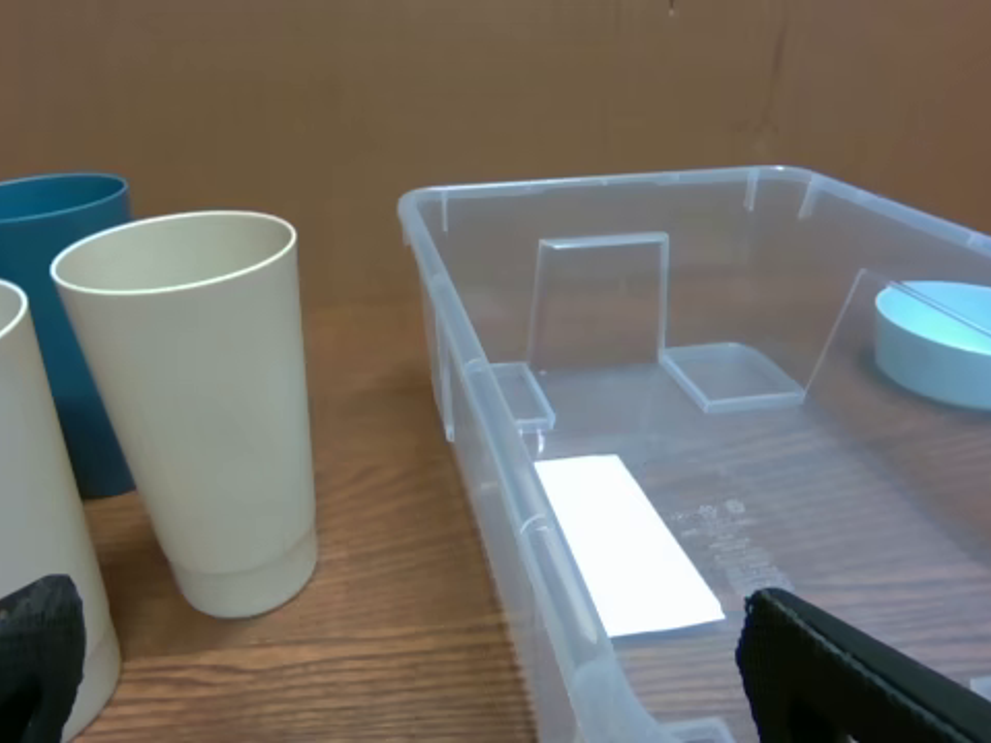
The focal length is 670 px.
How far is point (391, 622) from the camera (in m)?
0.304
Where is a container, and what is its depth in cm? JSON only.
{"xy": [651, 302], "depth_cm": 46.5}
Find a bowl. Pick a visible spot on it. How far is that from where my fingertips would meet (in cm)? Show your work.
Where the fingertips would meet: pixel (411, 611), depth ≈ 9.5 cm
Bowl: pixel (981, 358), depth ≈ 33.6 cm
Forward = object depth - fingertip depth = 33.6 - 9.5 = 24.1 cm
Right of the fingertips ≈ 28.7 cm
Down from the fingertips ≈ -4.2 cm
Distance = sqrt(forward^2 + right^2 + down^2) = sqrt(24.1^2 + 28.7^2 + (-4.2)^2) = 37.7 cm
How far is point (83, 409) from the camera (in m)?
0.353
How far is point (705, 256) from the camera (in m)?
0.453
